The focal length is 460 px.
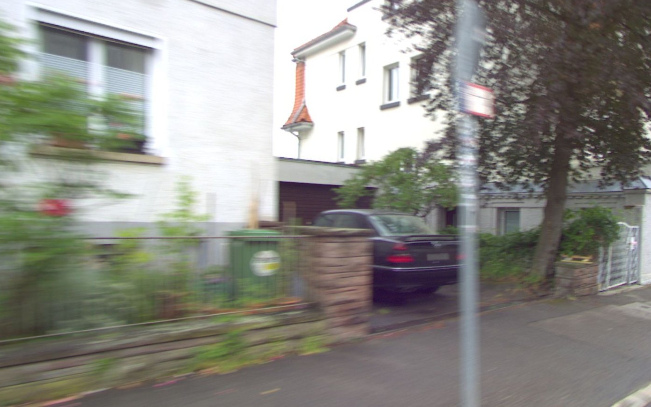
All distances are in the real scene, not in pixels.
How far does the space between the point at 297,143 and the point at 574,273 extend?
15.2m

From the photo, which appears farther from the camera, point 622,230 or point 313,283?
point 622,230

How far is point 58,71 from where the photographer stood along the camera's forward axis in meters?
3.30

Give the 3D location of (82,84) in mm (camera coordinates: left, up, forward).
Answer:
(1682, 793, 3382)

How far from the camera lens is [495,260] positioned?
30.7 ft

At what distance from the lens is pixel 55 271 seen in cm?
395

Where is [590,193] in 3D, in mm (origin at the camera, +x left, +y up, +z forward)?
(-6938, 255, 11809)

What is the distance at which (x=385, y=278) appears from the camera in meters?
6.74

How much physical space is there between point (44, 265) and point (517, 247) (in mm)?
8796

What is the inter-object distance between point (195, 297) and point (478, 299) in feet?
15.6

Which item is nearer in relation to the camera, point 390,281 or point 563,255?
point 390,281

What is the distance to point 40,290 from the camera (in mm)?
3555

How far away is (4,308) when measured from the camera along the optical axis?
3.44 m

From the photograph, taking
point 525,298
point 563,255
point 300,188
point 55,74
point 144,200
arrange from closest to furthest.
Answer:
1. point 55,74
2. point 144,200
3. point 525,298
4. point 563,255
5. point 300,188

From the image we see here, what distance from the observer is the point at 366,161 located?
11303 mm

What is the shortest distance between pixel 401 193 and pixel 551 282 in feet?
11.6

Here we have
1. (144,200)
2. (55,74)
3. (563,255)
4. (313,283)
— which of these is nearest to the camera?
(55,74)

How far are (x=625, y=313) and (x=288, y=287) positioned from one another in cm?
527

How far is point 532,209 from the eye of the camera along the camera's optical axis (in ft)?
40.5

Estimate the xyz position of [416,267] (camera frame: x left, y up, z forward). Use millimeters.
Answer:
(-1351, -908, 6787)

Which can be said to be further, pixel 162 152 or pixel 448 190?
pixel 448 190

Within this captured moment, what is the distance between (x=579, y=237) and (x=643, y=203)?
287 cm

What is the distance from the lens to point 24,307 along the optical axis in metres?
3.84
